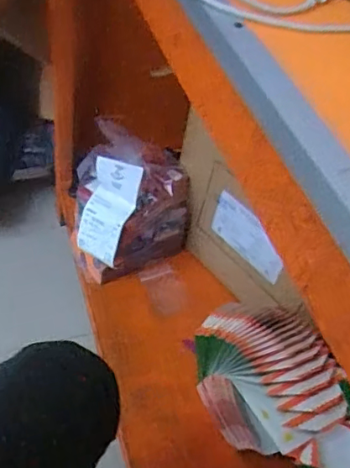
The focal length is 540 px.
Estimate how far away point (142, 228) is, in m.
0.927
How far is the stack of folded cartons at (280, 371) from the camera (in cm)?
75.7
